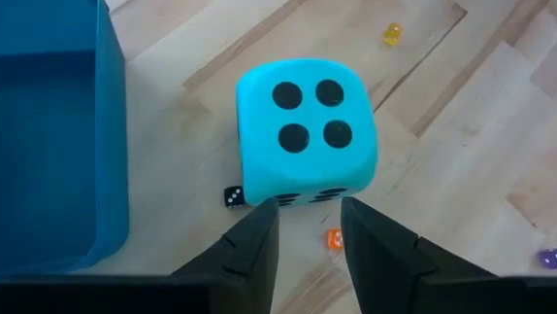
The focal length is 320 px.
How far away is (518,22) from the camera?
32.0 centimetres

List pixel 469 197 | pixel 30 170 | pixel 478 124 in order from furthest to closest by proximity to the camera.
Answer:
pixel 478 124, pixel 469 197, pixel 30 170

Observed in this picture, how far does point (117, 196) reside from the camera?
0.20 meters

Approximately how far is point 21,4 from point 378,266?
273 millimetres

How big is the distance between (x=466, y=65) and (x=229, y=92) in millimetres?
228

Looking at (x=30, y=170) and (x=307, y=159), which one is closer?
(x=307, y=159)

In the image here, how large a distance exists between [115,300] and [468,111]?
0.32 m

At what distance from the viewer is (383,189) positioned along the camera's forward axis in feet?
0.83

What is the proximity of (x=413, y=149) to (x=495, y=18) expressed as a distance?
0.18 meters

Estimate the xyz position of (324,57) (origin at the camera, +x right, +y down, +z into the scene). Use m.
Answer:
(0.042, -0.090, 0.282)

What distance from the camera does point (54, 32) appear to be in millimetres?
237

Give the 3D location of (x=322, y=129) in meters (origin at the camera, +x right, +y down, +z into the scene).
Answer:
(0.025, -0.015, 0.175)

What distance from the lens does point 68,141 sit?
0.776 ft

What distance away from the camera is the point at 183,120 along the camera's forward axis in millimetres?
251

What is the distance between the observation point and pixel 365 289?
0.09m

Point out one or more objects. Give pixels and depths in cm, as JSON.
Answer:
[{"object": "tiny black die", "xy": [234, 196], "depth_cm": 23.6}]

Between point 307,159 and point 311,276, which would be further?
point 311,276

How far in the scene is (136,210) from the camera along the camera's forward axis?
0.23 metres
